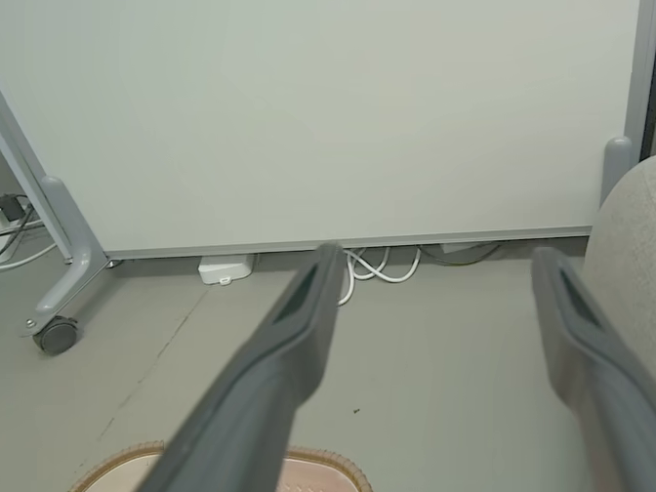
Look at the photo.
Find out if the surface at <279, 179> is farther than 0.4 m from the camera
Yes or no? yes
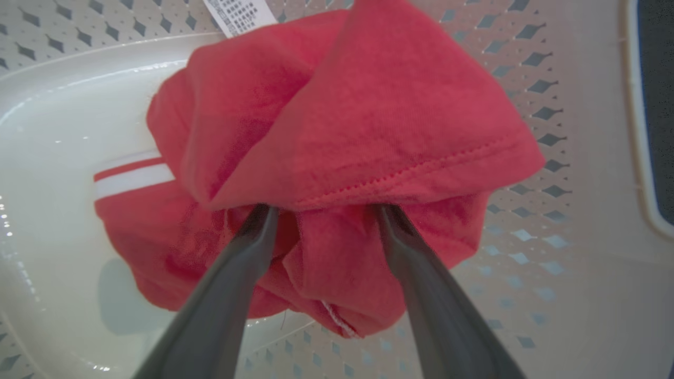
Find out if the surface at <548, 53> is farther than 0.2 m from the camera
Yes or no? no
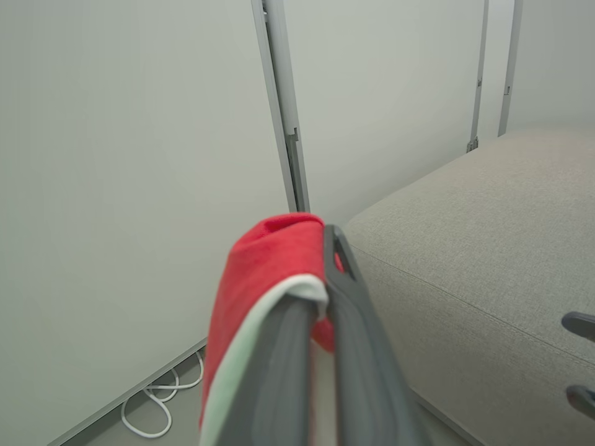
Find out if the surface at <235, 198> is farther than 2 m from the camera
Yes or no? no
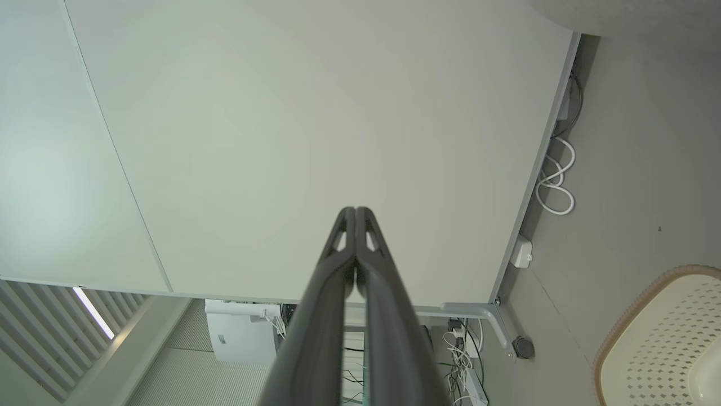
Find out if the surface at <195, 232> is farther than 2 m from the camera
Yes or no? no
